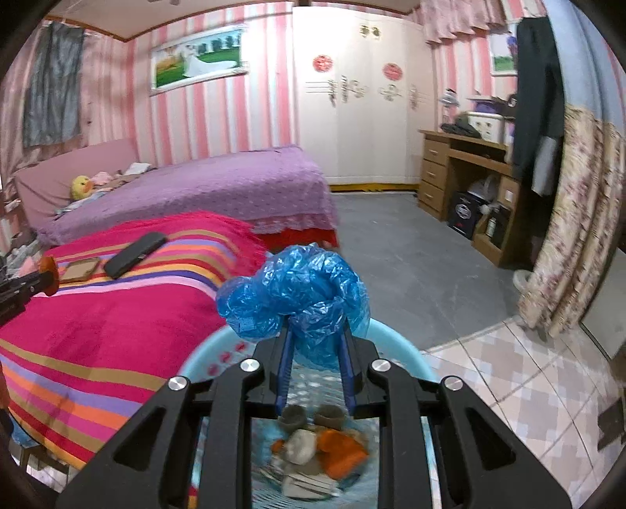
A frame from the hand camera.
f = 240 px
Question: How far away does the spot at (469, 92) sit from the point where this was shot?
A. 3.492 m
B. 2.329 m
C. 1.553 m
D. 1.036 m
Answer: C.

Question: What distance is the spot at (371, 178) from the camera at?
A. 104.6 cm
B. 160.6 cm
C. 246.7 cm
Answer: C.

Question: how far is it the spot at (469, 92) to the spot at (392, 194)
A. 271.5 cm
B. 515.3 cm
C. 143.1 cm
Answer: C.

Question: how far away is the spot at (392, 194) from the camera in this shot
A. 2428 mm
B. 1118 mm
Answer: A.

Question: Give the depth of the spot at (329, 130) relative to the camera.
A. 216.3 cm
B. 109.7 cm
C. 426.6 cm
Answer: A.

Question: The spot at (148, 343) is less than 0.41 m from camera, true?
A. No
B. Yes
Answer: B.

